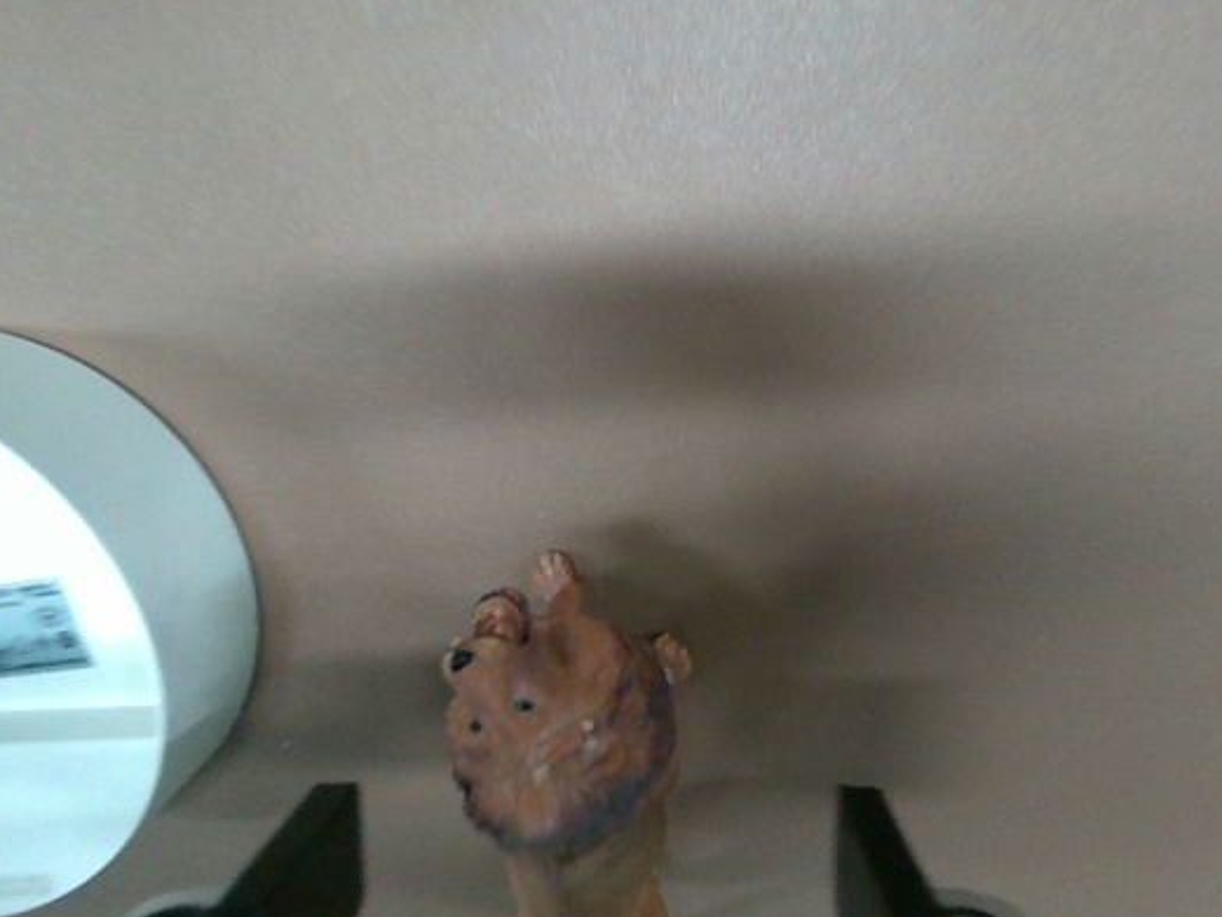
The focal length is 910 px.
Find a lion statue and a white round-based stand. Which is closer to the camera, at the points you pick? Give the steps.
Lion statue: at (571, 803), depth ≈ 12.0 cm
White round-based stand: at (43, 603), depth ≈ 16.8 cm
Compare the depths: 12.0 < 16.8
Closer to the camera: lion statue
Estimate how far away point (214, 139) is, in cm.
16.9
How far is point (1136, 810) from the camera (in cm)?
20.0
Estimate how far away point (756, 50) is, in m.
0.16
